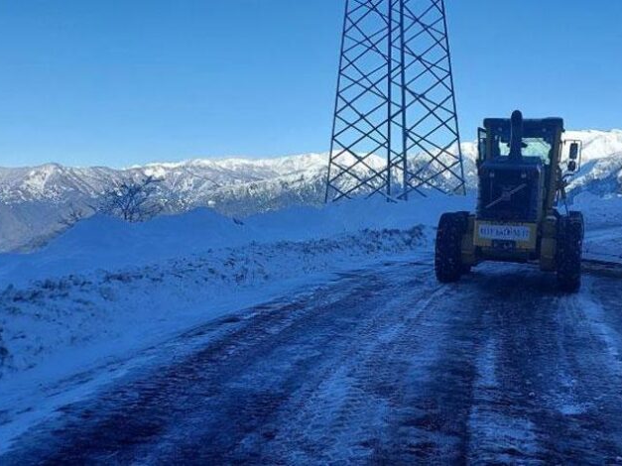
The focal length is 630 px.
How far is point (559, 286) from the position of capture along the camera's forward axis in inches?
375

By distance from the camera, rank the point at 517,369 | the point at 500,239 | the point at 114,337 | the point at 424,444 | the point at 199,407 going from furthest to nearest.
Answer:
1. the point at 500,239
2. the point at 114,337
3. the point at 517,369
4. the point at 199,407
5. the point at 424,444

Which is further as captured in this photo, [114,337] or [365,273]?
[365,273]

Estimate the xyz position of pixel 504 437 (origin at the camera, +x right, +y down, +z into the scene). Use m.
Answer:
(1.19, 1.26, 3.89)

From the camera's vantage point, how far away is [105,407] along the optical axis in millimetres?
4533

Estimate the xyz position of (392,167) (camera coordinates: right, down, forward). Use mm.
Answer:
(3082, -2499, 23910)

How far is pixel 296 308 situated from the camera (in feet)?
26.6

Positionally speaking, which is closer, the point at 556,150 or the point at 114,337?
the point at 114,337

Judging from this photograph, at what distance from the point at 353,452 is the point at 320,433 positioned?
1.15ft

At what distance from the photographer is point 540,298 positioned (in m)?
8.89

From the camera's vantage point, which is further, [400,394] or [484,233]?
[484,233]

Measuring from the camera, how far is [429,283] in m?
10.2

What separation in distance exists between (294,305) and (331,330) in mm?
1533

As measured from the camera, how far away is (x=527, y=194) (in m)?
10.1

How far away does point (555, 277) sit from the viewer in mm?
11178

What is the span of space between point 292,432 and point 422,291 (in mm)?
5654

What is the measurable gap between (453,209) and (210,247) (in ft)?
35.2

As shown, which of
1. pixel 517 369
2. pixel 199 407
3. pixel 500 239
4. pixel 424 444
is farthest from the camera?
pixel 500 239

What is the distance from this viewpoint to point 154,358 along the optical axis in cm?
583

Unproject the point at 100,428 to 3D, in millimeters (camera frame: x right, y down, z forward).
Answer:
(-1368, 1274, 4111)

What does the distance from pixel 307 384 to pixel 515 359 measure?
2.01 metres

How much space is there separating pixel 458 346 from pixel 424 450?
2.60m

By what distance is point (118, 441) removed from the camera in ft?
12.8
